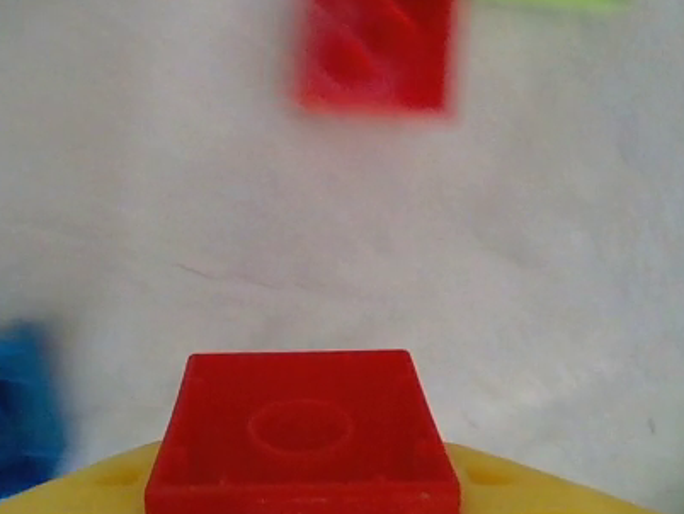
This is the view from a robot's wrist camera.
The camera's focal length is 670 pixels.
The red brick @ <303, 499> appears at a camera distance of 6.6 centimeters.
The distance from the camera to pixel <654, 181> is 17.3 centimeters.
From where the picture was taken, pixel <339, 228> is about 15.9 centimeters away.
